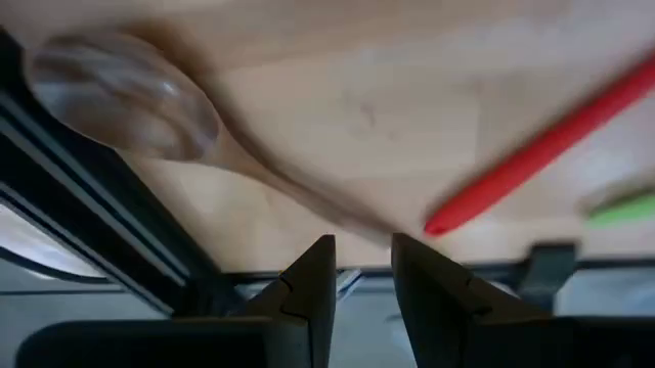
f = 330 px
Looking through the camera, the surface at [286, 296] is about 6.6 cm away.
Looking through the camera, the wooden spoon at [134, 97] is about 13.9 cm away.
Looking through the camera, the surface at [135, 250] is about 22.7 cm away.
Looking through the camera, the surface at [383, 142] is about 16.1 cm away.
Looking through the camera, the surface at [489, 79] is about 13.2 cm away.
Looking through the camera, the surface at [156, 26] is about 12.9 cm away.
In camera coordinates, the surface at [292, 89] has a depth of 14.4 cm.
